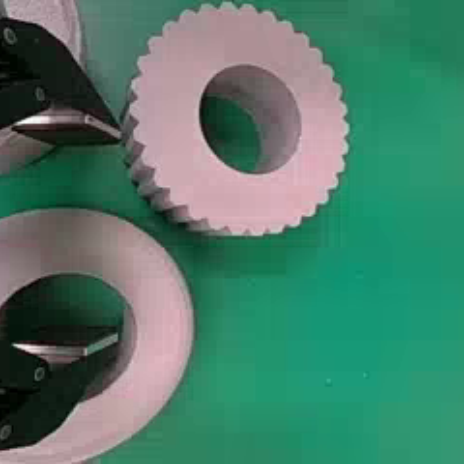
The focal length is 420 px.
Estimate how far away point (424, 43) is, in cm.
30.7
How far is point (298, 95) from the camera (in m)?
0.203
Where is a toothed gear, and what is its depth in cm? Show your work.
Position in the image: (231, 53)
Endpoints: (126, 119), (345, 119)
Span in the image = 345 − 126 = 219 px
True span ≈ 10.4 cm
Distance = focal length × true span / span in the image = 420 × 10.4 / 219 = 19.9 cm
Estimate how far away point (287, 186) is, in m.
0.200
